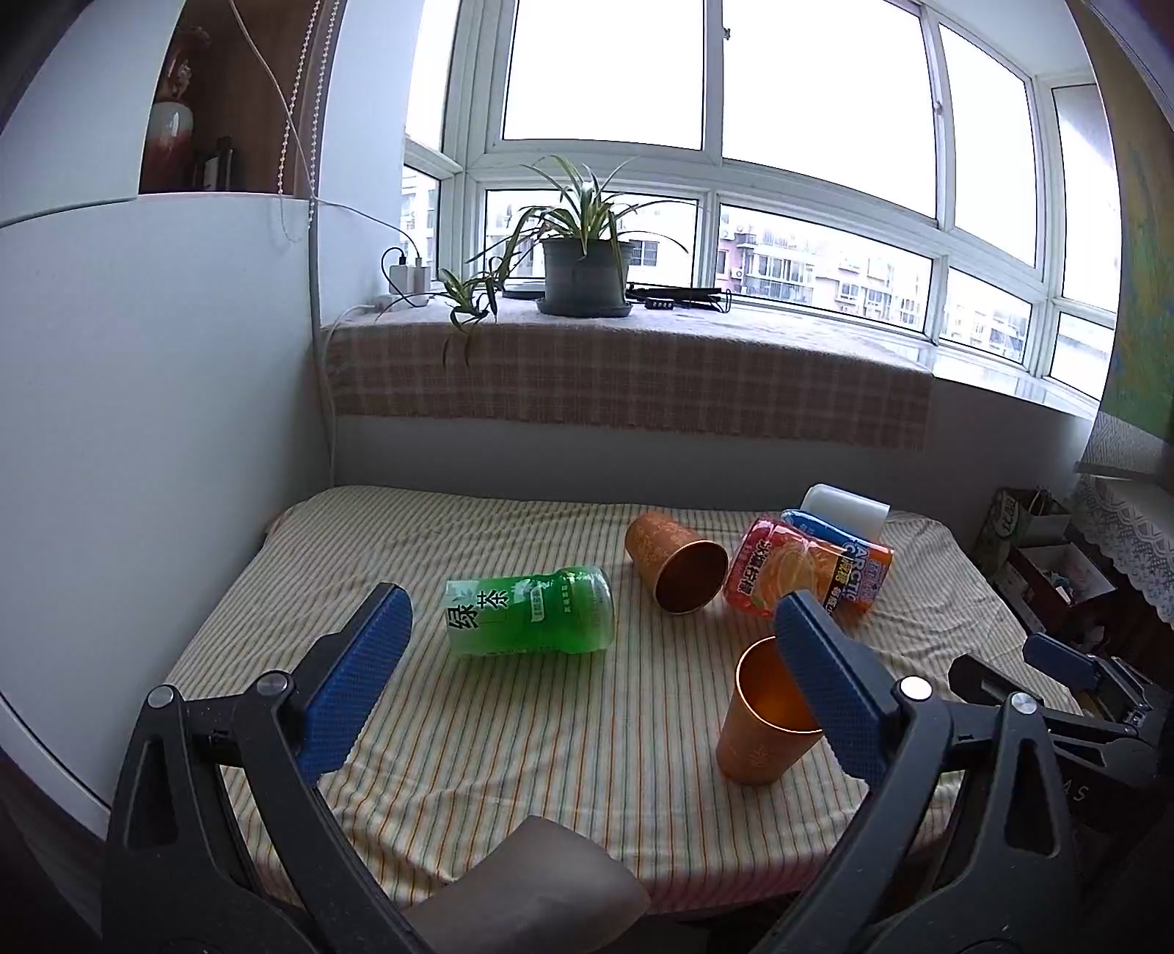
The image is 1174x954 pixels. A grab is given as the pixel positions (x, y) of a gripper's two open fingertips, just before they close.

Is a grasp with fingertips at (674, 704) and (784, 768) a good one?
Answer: No

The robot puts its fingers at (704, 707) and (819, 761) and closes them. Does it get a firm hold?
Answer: Yes

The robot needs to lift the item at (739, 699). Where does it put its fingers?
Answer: [[704, 710], [816, 764]]

